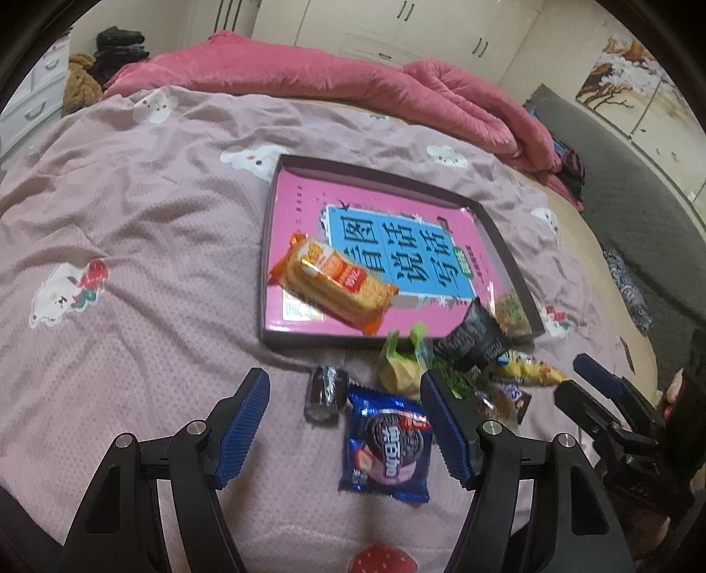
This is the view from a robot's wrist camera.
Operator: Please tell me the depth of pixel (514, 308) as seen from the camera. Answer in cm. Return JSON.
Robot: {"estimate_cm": 25.2}
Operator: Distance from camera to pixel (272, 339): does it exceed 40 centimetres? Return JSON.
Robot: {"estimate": false}
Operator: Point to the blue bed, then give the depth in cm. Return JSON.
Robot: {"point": null, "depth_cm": null}
